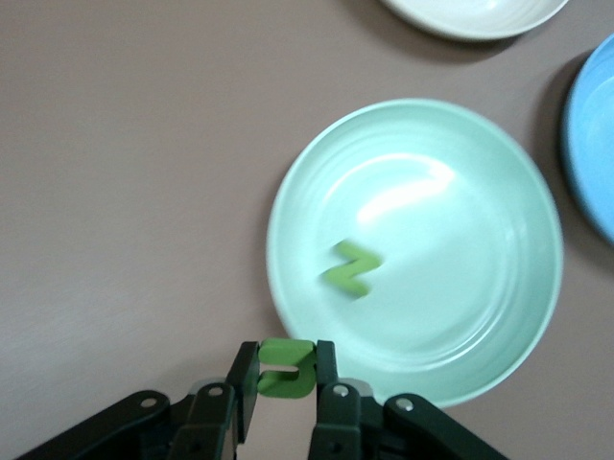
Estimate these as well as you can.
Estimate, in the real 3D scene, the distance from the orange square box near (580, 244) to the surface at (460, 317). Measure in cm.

Not visible

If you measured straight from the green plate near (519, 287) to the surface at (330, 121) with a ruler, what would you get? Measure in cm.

17.7

